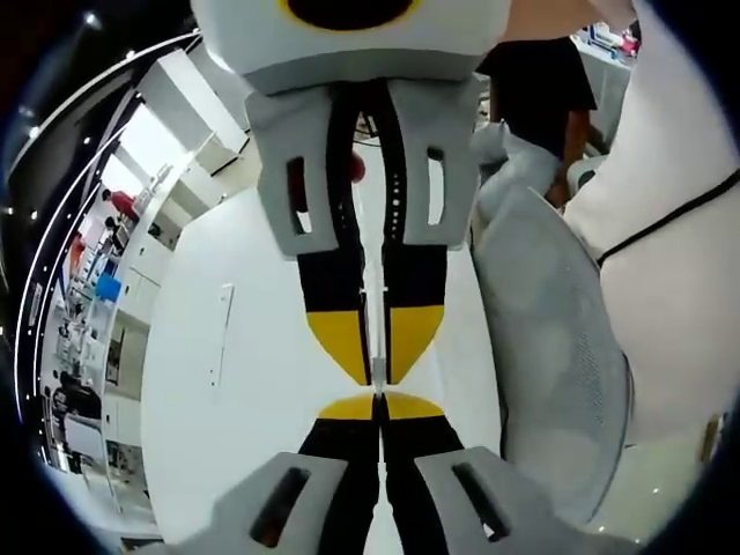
Q1. In this image, which is closer: pixel (509,399) or pixel (191,342)?
A1. Pixel (509,399).

Q2. Give me the range from the camera to pixel (577,323). (Unit: mm)
A2. It's about 212 mm away.

Q3. Please tell me the depth of pixel (466,308) as seen from the camera. (Unit: mm)
A3. It's about 369 mm away.

Q4. Say the depth of pixel (498,400). (Unit: mm)
A4. About 298 mm from the camera.

Q5. What distance is pixel (488,350) from the camera at (mm)?
A5. Somewhere near 326 mm.

